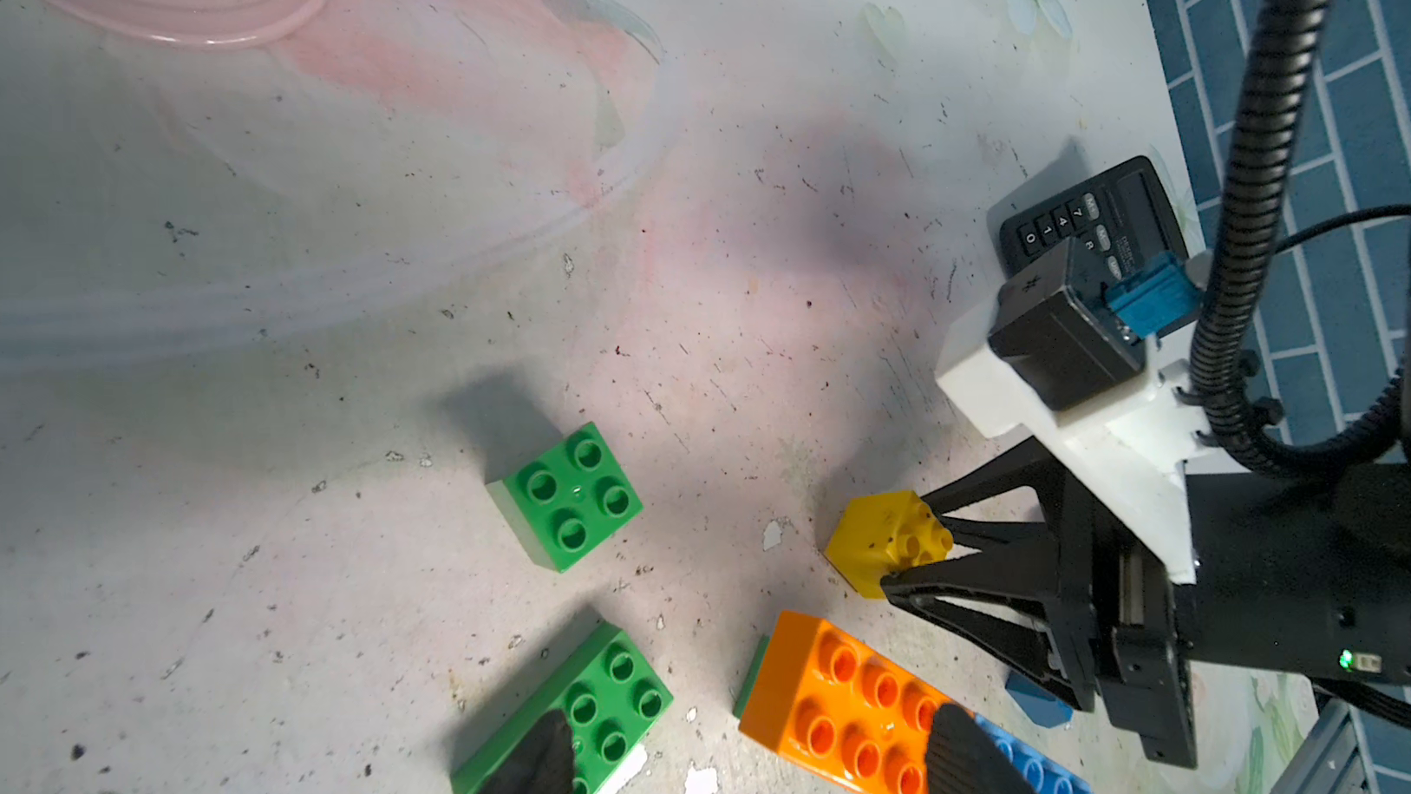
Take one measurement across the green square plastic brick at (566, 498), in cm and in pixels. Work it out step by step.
Actual size ≈ 3.0 cm
Edge pixels: (541, 457), (596, 545)
Size in pixels = √((596 − 541)² + (545 − 457)²) = 104 px
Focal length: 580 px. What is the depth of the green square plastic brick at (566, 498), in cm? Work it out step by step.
Depth = focal length × actual size / size in pixels = 580 × 3.0 / 104 = 16.7 cm
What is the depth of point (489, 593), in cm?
19.7
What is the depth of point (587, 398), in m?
0.224
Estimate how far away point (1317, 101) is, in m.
0.524
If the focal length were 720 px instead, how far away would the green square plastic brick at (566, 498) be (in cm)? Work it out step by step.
Depth = focal length × actual size / size in pixels = 720 × 3.0 / 104 = 20.8 cm
